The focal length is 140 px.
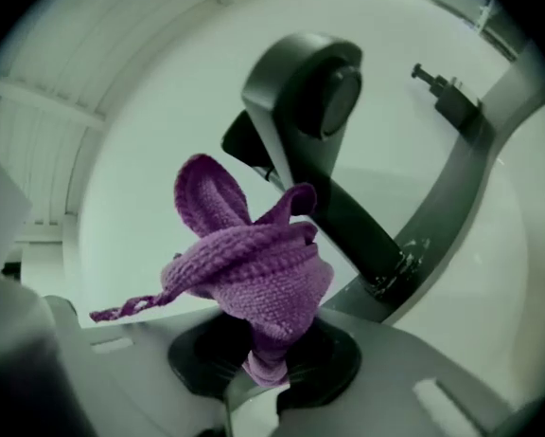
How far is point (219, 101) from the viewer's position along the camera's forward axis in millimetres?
269

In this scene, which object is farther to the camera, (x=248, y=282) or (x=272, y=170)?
(x=272, y=170)

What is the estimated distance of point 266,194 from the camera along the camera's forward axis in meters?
0.216

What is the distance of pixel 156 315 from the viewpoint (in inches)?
10.81

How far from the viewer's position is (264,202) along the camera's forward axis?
0.708 ft

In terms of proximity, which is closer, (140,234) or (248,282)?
(248,282)

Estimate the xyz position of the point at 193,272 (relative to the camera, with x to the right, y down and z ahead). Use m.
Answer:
(-0.036, 0.025, 0.058)

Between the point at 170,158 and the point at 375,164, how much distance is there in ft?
1.376

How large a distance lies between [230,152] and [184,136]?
0.287m

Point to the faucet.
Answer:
[316, 92]

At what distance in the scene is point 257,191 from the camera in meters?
0.221

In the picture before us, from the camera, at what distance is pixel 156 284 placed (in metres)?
0.278

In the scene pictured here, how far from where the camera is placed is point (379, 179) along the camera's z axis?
0.567 ft

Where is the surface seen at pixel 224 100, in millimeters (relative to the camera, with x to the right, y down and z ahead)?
(-105, -266, 265)

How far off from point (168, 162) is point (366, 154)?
41.1cm

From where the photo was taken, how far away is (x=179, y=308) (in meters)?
0.252

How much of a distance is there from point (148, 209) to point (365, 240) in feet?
1.493

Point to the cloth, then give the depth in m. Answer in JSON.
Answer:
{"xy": [253, 266], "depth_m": 0.063}

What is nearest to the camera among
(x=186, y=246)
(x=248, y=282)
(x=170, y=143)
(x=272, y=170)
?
(x=248, y=282)
